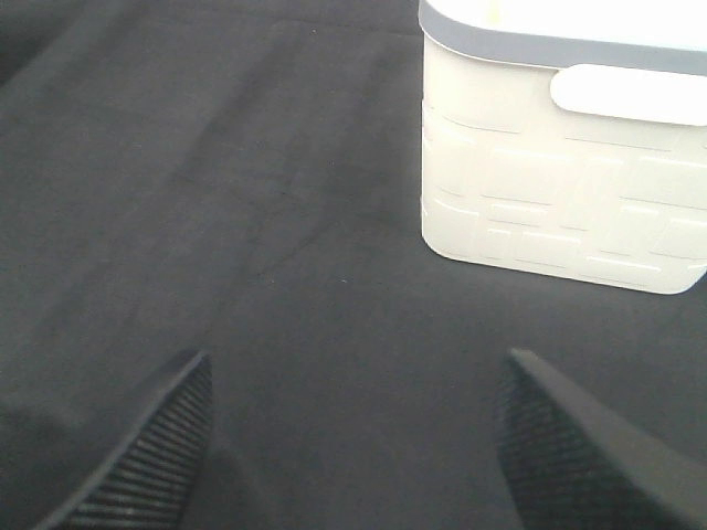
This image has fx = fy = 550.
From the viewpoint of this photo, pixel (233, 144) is 55.0 cm away.
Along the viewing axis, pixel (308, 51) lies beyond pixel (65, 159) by 12.0 cm.
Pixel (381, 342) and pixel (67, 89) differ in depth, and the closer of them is pixel (381, 342).
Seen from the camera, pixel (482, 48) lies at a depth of 28.3 cm.
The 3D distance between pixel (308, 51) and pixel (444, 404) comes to 45.6 cm.
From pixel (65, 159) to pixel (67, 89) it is 11.9 cm.
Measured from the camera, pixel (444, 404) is 37.2 cm away.
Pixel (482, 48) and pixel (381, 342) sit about 21.4 cm from each other.
